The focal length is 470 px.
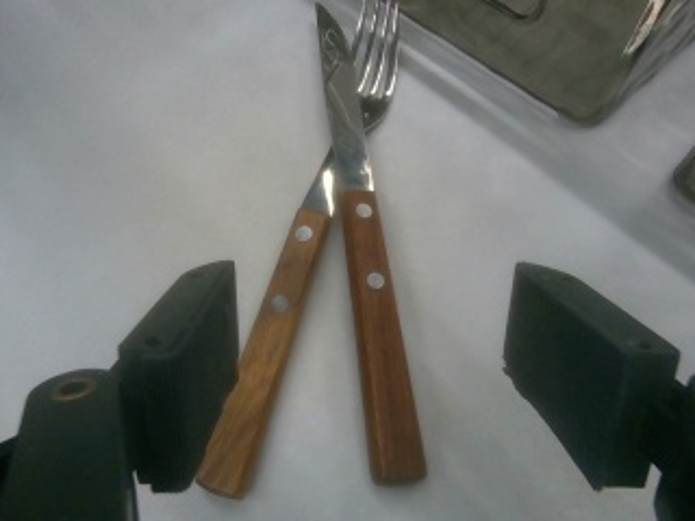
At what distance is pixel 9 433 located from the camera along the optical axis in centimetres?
16.2

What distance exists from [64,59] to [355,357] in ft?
0.726

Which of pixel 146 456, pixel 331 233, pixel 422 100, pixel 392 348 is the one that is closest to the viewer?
pixel 146 456

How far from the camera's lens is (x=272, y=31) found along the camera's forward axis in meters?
0.231

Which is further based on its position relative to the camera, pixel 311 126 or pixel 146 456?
pixel 311 126

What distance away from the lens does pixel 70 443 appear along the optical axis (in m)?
0.055

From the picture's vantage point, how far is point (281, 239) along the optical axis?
182 mm

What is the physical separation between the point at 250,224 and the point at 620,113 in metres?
0.151

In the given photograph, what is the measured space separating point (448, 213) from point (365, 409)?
78mm

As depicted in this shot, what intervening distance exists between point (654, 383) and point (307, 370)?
4.35 inches

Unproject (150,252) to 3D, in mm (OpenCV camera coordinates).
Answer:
(-79, -3, 186)

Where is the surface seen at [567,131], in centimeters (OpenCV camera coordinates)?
(8.6, -5.0, 18.7)

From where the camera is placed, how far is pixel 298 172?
194 mm

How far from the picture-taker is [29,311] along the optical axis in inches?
7.13

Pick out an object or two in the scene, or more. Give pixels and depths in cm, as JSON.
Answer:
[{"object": "fork", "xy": [376, 37], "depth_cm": 22.0}, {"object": "knife", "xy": [350, 120], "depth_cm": 19.3}]

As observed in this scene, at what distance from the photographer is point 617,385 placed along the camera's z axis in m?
0.069

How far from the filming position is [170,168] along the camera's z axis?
7.99 inches

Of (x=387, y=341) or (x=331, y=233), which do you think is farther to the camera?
(x=331, y=233)
